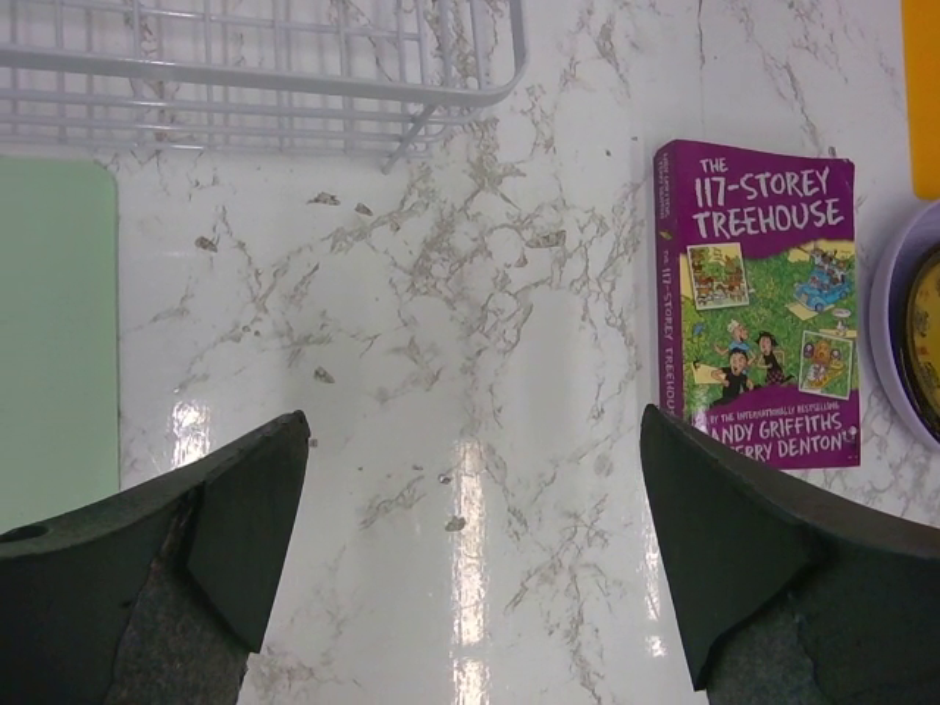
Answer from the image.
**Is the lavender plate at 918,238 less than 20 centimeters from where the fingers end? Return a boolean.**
false

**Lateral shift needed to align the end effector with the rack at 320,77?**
left: 4.9 centimeters

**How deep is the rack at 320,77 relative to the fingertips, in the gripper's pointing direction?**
10.8 centimeters

